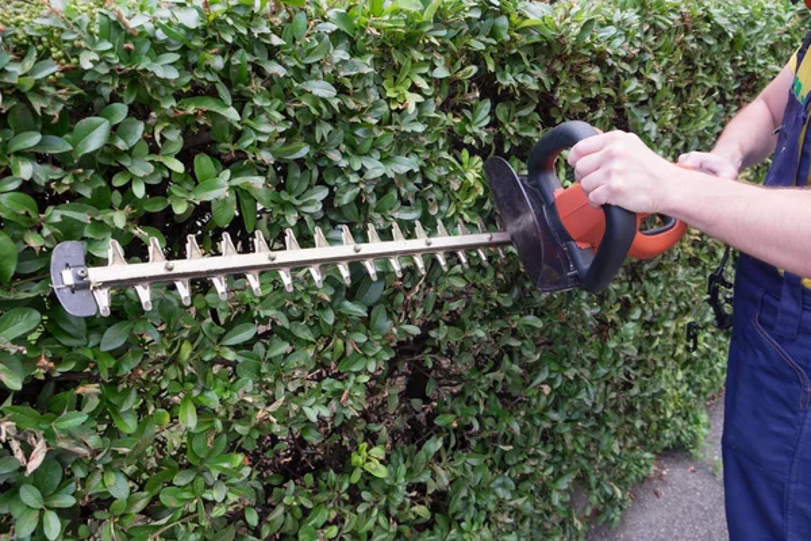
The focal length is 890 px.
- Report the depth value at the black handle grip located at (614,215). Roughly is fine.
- 92 cm
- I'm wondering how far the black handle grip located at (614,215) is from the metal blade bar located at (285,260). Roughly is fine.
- 34 cm
